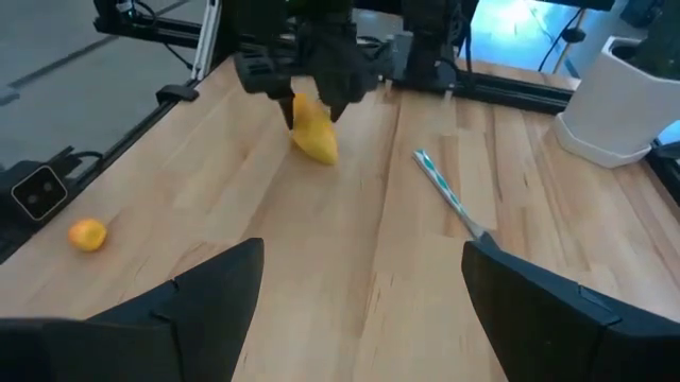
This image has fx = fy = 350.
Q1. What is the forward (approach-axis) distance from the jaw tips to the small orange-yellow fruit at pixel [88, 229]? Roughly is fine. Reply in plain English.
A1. The small orange-yellow fruit at pixel [88, 229] is 0.19 metres ahead.

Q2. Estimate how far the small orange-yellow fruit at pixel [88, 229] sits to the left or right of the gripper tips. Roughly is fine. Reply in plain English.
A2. It comes to 0.24 metres to the left.

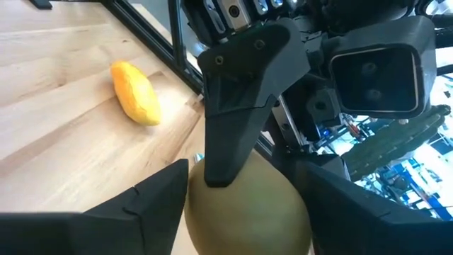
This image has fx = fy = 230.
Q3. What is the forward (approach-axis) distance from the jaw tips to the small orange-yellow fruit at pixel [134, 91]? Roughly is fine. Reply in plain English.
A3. The small orange-yellow fruit at pixel [134, 91] is 0.25 metres ahead.

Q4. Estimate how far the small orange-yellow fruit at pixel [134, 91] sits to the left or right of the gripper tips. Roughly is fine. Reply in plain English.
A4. It comes to 0.15 metres to the left.

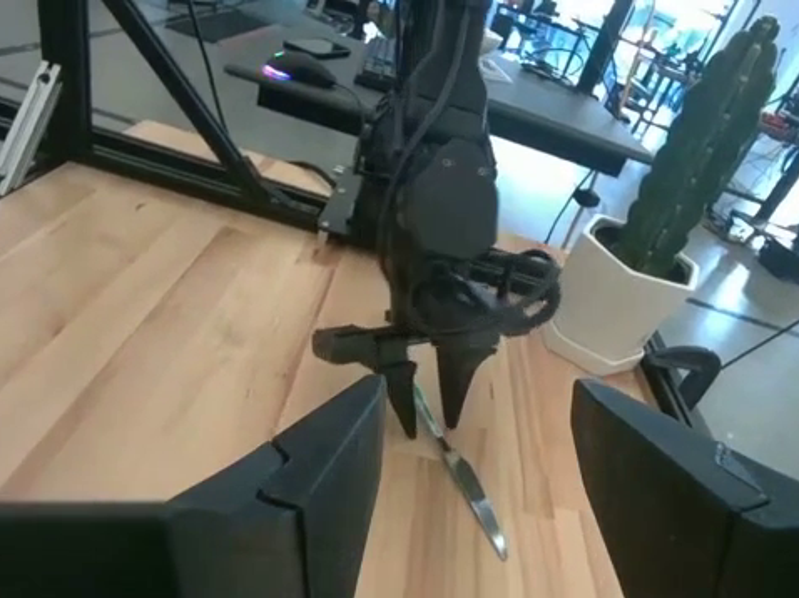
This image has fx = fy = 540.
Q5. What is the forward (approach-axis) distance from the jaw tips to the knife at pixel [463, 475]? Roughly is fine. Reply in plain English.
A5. The knife at pixel [463, 475] is 0.26 metres ahead.

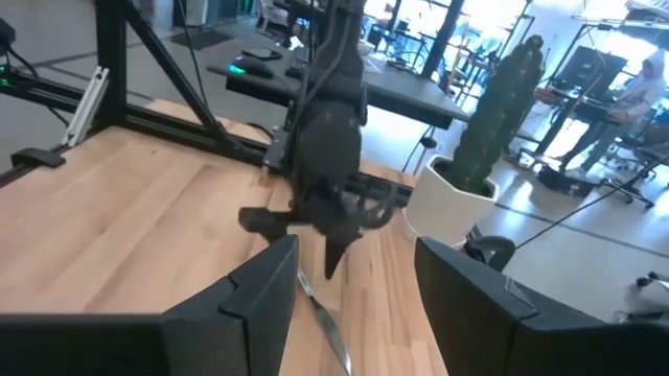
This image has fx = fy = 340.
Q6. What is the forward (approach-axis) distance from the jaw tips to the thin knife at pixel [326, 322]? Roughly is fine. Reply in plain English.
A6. The thin knife at pixel [326, 322] is 0.24 metres ahead.

